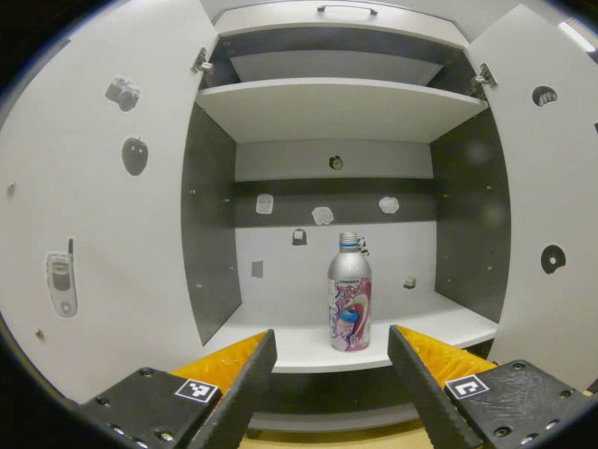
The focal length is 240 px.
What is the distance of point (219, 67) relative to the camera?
1.066 feet

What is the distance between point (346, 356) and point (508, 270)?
0.286 metres

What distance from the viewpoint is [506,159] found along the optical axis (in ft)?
0.802

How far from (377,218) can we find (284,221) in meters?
0.214

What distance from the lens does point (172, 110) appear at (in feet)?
0.727

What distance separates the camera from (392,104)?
0.332m

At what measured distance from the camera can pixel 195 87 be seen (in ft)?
0.856

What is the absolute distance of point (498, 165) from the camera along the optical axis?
0.890ft

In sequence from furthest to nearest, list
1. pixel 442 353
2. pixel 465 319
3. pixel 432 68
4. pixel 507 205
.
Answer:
pixel 432 68 > pixel 465 319 > pixel 507 205 > pixel 442 353

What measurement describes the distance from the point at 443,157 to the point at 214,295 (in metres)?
0.586

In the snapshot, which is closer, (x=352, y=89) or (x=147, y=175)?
(x=147, y=175)

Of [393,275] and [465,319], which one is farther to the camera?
[393,275]

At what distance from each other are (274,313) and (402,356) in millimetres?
403

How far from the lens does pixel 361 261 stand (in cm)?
30.5

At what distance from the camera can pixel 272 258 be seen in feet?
1.753

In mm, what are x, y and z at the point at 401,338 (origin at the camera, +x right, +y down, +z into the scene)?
(60, 79, 118)

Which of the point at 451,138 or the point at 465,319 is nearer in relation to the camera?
the point at 465,319

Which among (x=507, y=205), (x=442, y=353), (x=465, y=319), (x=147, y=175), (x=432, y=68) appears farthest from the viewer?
(x=432, y=68)

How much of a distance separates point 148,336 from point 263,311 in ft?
1.118

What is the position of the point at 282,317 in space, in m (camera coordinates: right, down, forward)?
(-0.039, 0.213, 0.449)

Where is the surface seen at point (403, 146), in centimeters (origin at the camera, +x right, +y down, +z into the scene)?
(25.3, -22.3, 51.6)

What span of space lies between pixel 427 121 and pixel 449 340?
457 mm

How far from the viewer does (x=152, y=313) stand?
0.610ft
